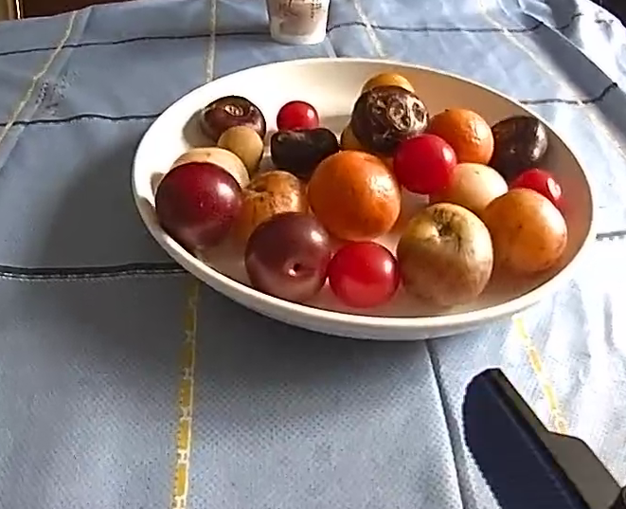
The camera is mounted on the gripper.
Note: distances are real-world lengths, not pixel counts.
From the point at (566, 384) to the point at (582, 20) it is 485 mm.
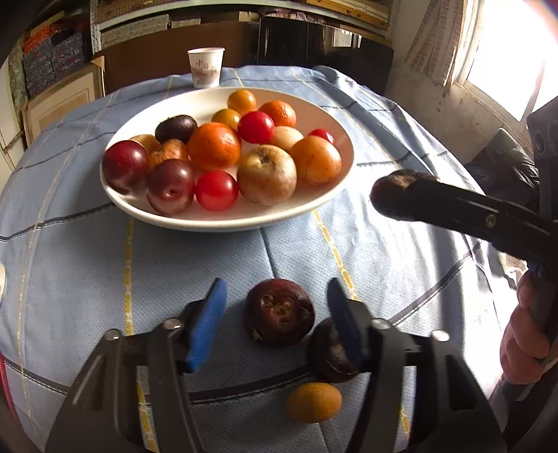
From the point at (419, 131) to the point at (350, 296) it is 375 mm.
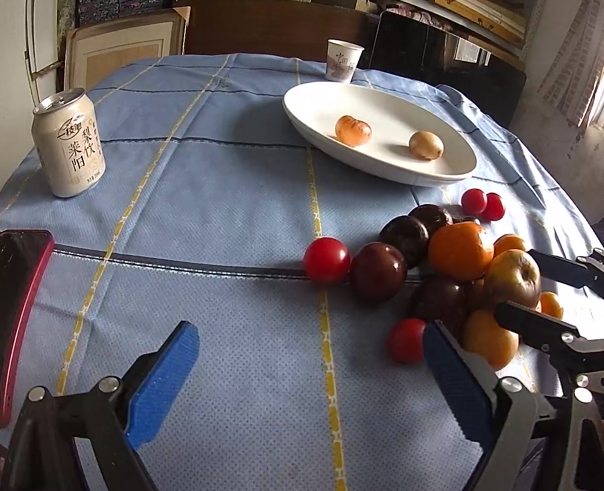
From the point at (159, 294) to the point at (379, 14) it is 1594 mm.
